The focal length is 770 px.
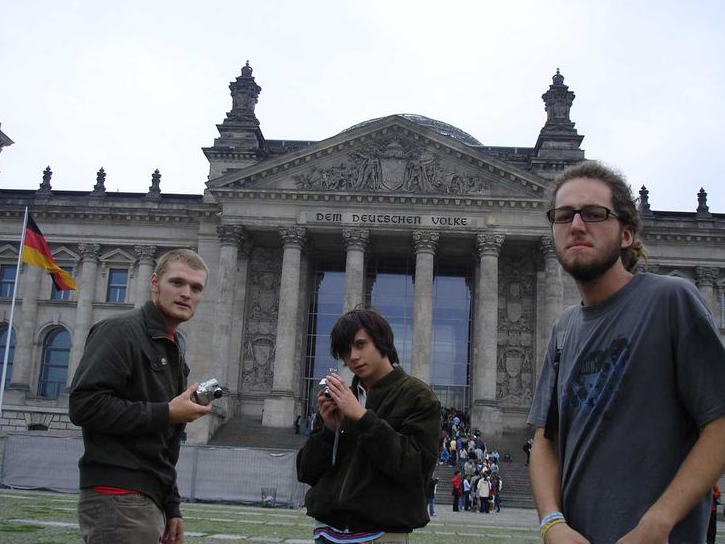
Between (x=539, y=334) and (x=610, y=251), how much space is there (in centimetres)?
4422

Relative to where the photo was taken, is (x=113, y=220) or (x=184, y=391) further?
(x=113, y=220)

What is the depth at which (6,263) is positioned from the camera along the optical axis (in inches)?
2062

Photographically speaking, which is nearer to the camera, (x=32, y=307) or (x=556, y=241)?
(x=556, y=241)

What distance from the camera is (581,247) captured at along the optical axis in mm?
3579

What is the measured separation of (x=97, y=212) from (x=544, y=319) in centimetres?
2973

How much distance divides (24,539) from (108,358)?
27.8 feet

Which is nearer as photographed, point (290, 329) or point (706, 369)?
point (706, 369)

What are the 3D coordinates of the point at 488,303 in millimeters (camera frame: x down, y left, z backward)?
(1823, -7289, -44670)

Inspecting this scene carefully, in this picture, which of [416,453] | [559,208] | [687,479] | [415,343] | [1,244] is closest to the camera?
[687,479]

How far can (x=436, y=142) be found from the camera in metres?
46.8

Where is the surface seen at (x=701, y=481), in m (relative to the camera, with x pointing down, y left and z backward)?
(0.82, -1.33, -3.03)

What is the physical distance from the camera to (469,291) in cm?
4999

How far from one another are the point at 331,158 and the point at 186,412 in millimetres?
43756

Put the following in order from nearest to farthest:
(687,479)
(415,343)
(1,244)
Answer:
(687,479), (415,343), (1,244)

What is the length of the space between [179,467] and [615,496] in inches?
920

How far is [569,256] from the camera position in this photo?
11.8 feet

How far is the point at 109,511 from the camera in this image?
4.10m

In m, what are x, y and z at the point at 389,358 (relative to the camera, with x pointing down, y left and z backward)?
(0.56, -0.17, -4.95)

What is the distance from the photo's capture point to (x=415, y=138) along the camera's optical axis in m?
47.2

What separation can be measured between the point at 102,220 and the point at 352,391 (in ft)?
164

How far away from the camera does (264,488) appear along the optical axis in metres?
25.1

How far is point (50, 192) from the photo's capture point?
53.0 meters
